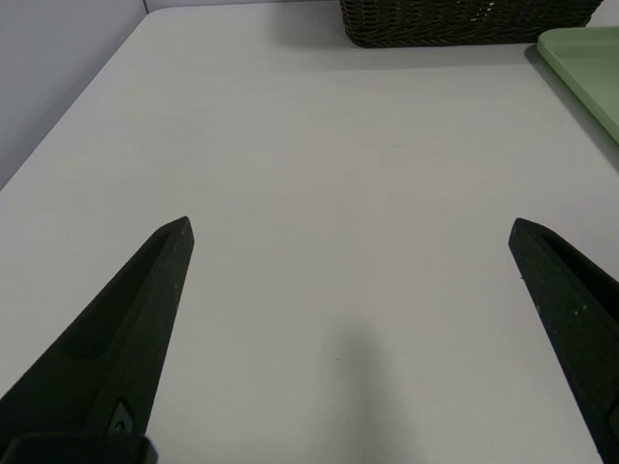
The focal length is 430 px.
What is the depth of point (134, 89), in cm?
39.9
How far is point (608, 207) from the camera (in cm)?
25.7
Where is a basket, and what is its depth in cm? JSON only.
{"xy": [383, 22], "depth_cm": 41.6}
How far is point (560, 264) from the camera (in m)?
0.097
